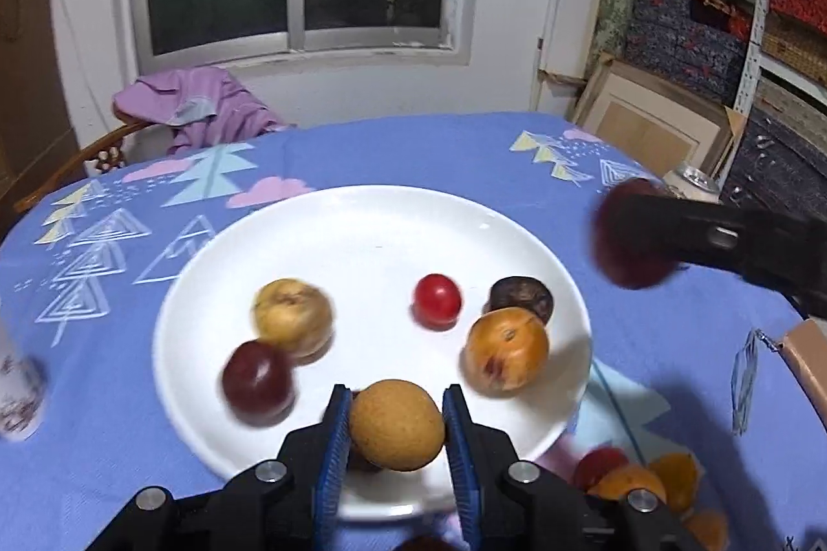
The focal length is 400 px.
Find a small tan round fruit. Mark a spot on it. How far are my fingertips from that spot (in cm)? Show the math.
Where the fingertips would meet: pixel (395, 403), depth ≈ 13.1 cm
Small tan round fruit: pixel (397, 425), depth ≈ 10.3 cm
Ahead = object depth - fingertip depth = 10.3 - 13.1 = -2.8 cm
Right of the fingertips ≈ 0.1 cm
Down from the fingertips ≈ -0.1 cm
Straight-line distance = sqrt(ahead^2 + right^2 + down^2) = sqrt((-2.8)^2 + 0.1^2 + (-0.1)^2) = 2.8 cm
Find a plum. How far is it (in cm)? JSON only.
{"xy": [628, 242], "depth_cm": 11.0}
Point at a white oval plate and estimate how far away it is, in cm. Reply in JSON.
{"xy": [376, 236], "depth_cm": 30.9}
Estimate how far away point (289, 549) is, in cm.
6.3
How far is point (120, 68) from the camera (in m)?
0.871
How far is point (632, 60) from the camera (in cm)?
116.2
